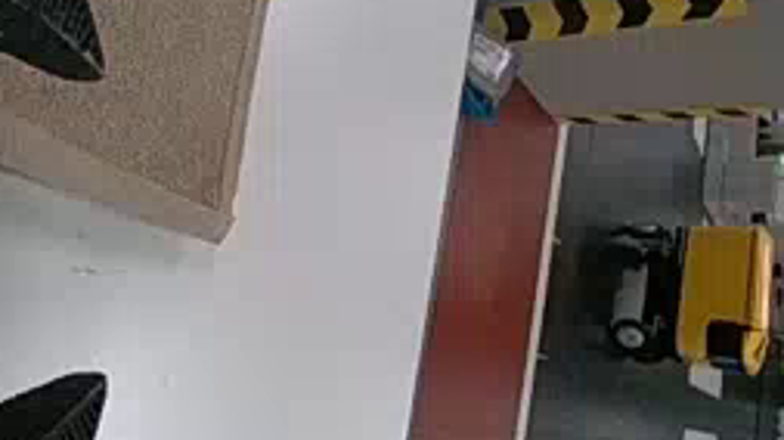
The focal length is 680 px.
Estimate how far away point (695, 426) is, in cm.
608.6
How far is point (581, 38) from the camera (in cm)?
221.6
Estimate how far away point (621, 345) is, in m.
3.806
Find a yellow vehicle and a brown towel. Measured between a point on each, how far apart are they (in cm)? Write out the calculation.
Yellow vehicle: at (698, 271), depth ≈ 356.7 cm
Brown towel: at (128, 140), depth ≈ 28.0 cm
Difference across the image ≈ 192.0 cm
Depth difference = 356.7 − 28.0 = 328.7 cm
Straight-line distance = √(difference across the image² + depth difference²) = √(192.0² + 328.7²) = 380.7 cm
